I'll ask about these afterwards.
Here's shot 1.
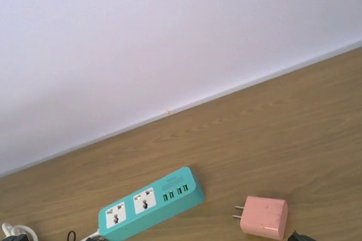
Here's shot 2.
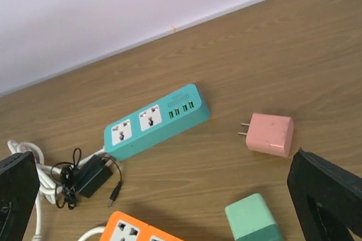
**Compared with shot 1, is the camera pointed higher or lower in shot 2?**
lower

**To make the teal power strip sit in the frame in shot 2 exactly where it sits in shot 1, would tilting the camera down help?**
no

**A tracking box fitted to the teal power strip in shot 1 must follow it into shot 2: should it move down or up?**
up

